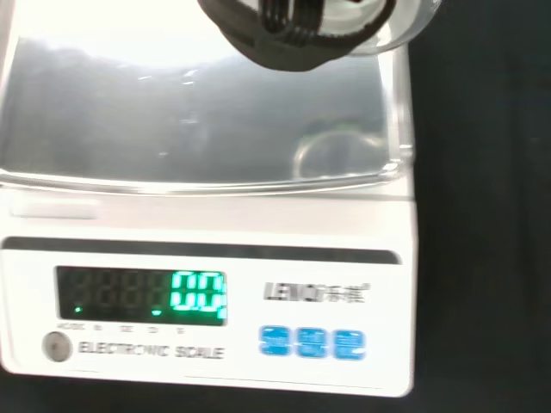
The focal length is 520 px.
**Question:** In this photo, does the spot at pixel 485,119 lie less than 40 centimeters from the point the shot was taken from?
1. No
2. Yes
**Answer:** 2

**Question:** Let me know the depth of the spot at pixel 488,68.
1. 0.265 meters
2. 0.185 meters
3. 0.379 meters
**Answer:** 1

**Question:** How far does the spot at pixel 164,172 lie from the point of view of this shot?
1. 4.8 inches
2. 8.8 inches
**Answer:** 2

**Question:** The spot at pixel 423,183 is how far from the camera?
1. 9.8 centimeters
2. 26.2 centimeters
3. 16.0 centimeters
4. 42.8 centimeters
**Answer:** 2

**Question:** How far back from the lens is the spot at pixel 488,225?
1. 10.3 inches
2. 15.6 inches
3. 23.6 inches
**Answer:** 1

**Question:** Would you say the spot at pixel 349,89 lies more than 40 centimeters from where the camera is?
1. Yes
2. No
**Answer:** 2

